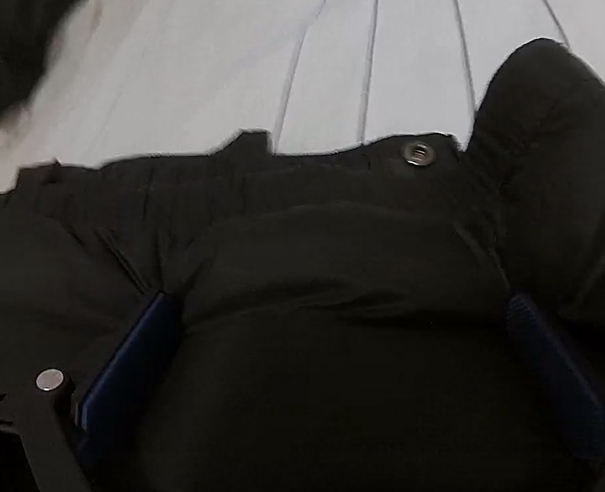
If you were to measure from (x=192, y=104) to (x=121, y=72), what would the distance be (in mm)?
191

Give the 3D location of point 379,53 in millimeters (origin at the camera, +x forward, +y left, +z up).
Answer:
(220, -45, 114)

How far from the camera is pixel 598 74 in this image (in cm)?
13.8

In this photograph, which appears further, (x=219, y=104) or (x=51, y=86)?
(x=51, y=86)

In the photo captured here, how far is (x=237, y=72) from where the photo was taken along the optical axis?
0.943 feet

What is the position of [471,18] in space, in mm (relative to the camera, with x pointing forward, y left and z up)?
(196, -98, 131)

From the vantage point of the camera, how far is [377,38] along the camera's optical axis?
227mm

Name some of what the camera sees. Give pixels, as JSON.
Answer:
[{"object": "silver snap", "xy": [417, 152]}, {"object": "black padded garment", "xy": [341, 278]}]

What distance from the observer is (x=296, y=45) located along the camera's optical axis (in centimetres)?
26.6

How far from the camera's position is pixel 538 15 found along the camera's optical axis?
17.1 centimetres

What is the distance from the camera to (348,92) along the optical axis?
21.6cm

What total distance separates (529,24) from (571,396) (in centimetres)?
19.5

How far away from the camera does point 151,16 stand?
17.74 inches

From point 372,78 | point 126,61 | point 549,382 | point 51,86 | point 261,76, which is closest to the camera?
point 549,382

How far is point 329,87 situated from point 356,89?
0.02 m

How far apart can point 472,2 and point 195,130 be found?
0.678 ft

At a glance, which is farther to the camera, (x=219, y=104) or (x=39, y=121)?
(x=39, y=121)

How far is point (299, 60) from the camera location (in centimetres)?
25.4
